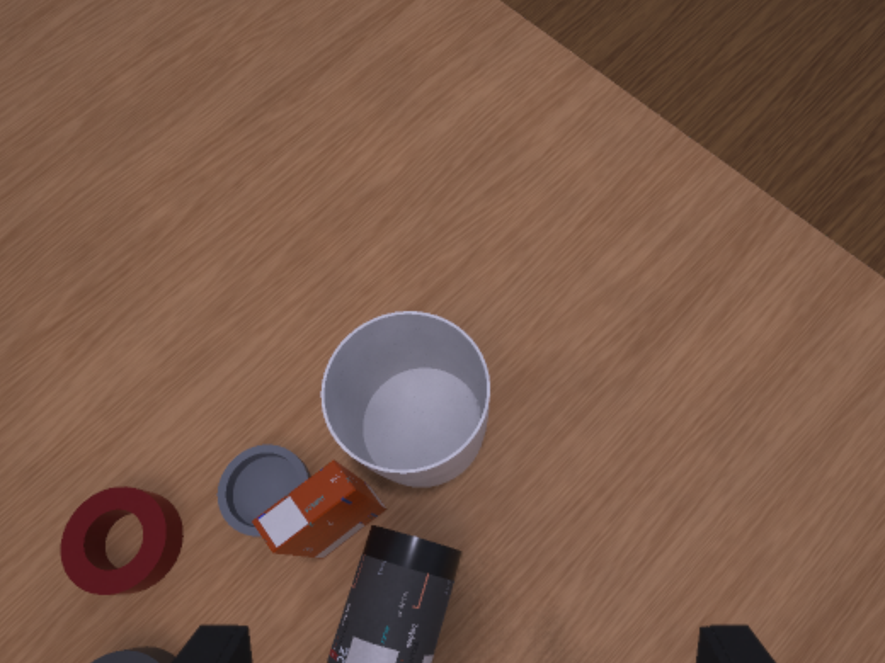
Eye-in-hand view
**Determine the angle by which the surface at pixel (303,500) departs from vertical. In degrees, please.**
90 deg

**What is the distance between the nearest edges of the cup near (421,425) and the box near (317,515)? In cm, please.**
0.6 centimeters

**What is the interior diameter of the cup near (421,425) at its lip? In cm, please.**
7.8 centimeters

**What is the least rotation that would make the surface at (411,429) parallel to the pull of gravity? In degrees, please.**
90 deg

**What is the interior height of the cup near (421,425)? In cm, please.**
7.2 centimeters

